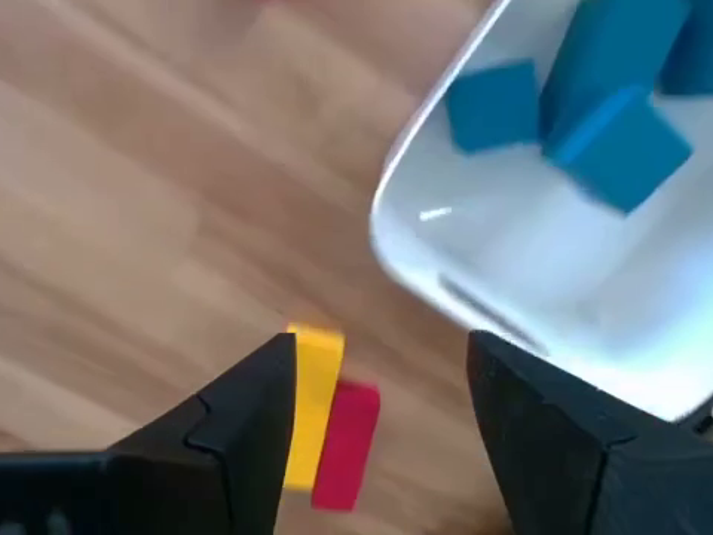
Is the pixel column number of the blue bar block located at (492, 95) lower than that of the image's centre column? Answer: No.
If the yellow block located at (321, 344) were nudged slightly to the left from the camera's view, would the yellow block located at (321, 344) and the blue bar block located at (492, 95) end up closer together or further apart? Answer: Further apart.
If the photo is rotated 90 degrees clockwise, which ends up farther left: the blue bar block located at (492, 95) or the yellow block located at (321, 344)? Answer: The yellow block.
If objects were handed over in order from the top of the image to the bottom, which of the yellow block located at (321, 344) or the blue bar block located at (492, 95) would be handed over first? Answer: The blue bar block.
